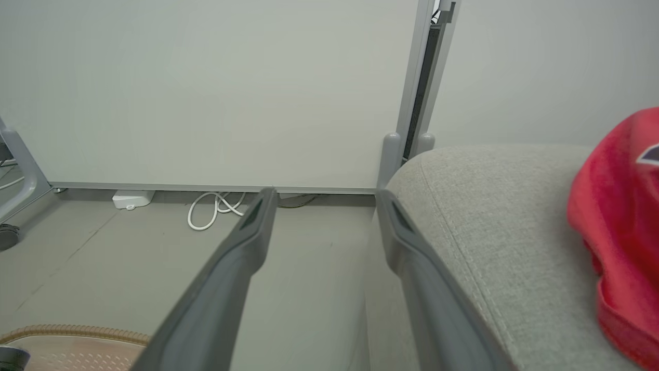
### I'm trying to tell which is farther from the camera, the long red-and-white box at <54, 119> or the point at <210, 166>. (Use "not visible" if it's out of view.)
not visible

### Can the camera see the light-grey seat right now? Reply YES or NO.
YES.

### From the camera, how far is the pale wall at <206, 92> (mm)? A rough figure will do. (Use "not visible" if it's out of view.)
538 millimetres.

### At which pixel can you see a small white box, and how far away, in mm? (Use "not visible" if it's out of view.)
<131, 198>, 705 millimetres

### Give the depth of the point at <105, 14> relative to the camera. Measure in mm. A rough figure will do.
Looks like 451 millimetres.

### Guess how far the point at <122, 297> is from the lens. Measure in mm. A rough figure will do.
It's about 494 millimetres away.

